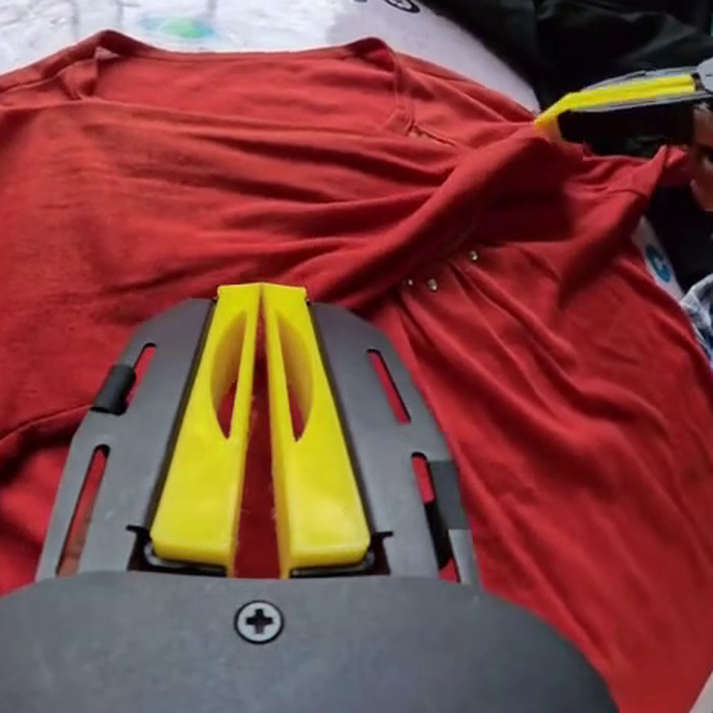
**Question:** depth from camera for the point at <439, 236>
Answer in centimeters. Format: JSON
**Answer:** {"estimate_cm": 31.5}

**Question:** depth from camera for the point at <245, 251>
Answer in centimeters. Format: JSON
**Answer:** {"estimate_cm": 25.0}

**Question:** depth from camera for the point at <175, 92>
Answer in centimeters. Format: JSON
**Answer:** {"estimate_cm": 28.9}

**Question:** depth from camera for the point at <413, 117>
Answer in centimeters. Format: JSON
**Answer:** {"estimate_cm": 39.0}

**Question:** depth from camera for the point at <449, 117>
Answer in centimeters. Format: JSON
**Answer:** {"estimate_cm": 41.8}

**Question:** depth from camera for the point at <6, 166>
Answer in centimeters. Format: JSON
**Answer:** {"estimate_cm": 19.7}

